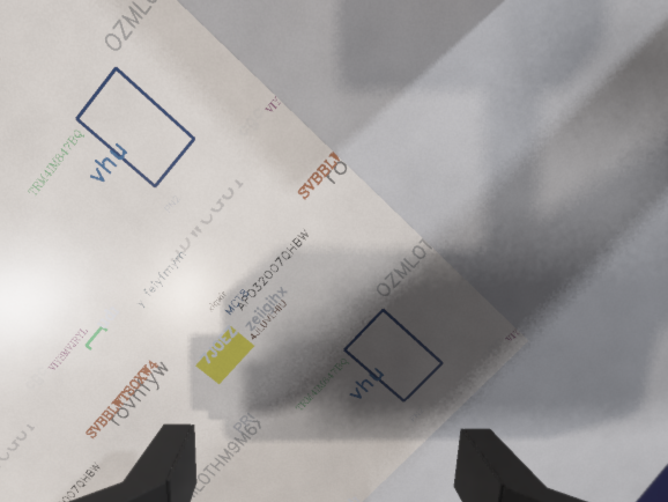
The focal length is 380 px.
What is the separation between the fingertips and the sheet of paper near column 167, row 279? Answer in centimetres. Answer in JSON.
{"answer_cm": 8.5}

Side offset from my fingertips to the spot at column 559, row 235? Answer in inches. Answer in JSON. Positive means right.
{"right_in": 3.6}

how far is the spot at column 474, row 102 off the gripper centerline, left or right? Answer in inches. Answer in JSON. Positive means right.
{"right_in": 2.1}

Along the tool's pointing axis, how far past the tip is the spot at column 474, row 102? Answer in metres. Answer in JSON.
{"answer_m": 0.036}

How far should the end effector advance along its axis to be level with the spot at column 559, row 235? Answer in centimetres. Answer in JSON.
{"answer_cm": 3.6}

